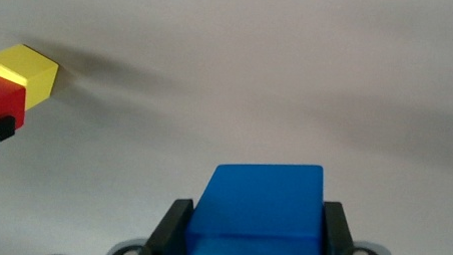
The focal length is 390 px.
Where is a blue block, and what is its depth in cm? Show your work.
Pixel: (257, 226)
Opposite edges: (186, 242), (322, 242)
Span in pixels = 322 - 186 = 136 px
Real span ≈ 4.7 cm
Distance from the camera = focal length * real span / span in pixels = 390 * 4.7 / 136 = 13.5 cm
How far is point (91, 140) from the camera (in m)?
0.474
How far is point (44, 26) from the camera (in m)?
0.424
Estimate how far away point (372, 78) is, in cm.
38.6
